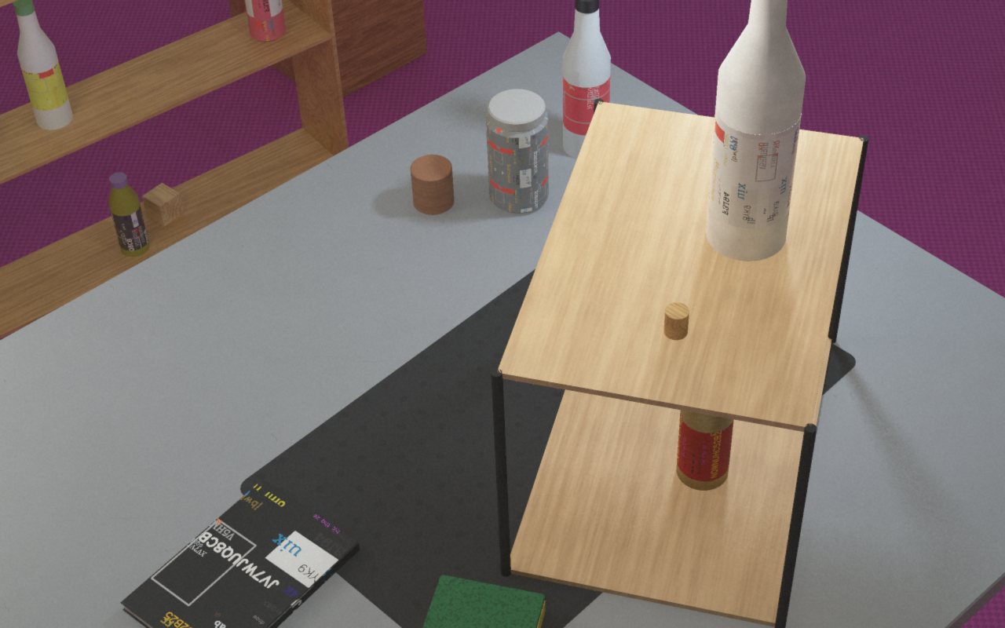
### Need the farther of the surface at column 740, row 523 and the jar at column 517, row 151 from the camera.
the jar at column 517, row 151

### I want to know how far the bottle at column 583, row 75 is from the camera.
2.02 m

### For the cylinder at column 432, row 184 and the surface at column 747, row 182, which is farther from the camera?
the cylinder at column 432, row 184

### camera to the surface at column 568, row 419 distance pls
1.78 m

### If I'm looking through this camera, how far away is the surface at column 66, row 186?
3.57 m

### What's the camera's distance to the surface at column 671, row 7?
4.00 m

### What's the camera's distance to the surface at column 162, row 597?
1.62 m

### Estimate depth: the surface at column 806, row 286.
1.50 m

